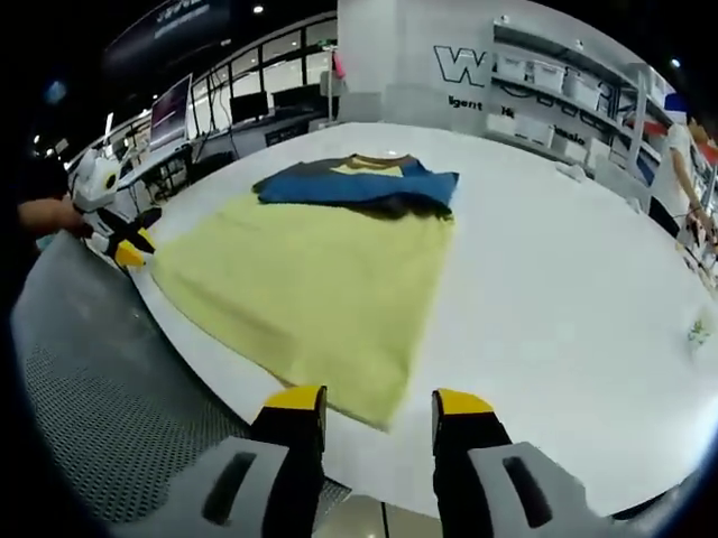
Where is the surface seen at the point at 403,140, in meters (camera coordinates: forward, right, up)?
(0.666, 0.100, 0.451)

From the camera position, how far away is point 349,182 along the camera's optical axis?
35.2 centimetres

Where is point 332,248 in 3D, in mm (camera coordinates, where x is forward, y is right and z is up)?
(243, -41, 34)

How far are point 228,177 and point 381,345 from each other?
1.906 feet

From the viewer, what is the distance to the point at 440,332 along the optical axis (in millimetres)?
170

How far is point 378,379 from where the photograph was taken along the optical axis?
14.3 cm

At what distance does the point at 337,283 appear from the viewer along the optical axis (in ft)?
0.679

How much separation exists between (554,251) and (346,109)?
268.0cm

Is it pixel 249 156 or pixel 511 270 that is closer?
pixel 511 270

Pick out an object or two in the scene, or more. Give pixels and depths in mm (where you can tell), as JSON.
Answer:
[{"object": "folded garment", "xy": [359, 185], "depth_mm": 337}, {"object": "person", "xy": [679, 146]}, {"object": "pale yellow template sheet", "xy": [303, 280], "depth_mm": 209}, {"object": "white table", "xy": [561, 314], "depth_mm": 173}]

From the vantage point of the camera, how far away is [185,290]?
0.200 meters

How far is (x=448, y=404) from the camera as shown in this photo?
0.275ft

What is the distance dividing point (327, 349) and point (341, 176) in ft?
1.028

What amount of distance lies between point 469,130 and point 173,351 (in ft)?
9.303

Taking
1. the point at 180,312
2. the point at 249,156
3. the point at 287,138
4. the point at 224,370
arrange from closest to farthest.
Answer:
the point at 224,370, the point at 180,312, the point at 249,156, the point at 287,138

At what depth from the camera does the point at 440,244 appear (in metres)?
0.246

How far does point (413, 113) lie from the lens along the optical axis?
4.323 ft

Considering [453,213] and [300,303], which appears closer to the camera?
[300,303]
